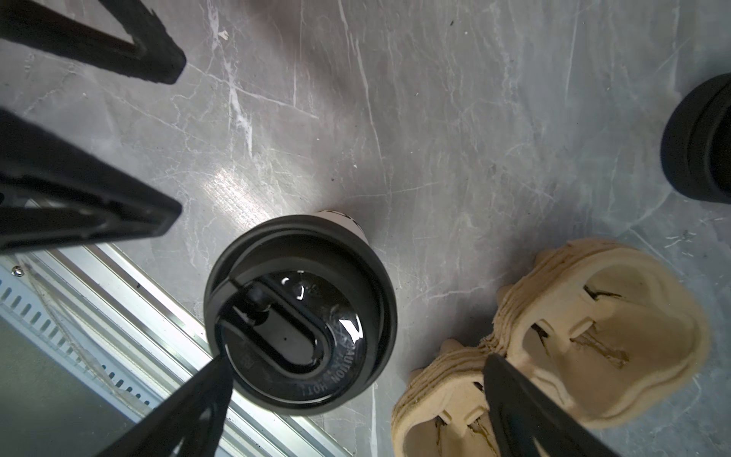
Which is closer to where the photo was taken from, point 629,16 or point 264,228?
point 264,228
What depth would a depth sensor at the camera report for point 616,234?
around 21.4 centimeters
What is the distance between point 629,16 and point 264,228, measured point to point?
around 28.5 centimeters
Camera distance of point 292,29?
around 19.4 centimeters
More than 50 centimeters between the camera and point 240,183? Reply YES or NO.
NO
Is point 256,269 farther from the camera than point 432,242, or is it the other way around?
point 432,242
